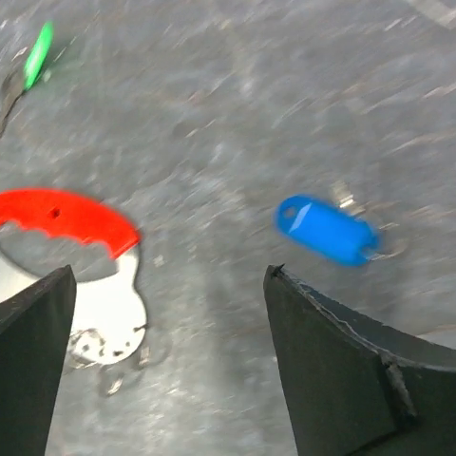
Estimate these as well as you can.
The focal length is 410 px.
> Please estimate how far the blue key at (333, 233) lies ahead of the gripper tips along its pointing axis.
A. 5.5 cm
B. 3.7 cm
B. 3.7 cm
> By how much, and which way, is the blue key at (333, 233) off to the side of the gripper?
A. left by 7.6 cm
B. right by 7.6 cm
B. right by 7.6 cm
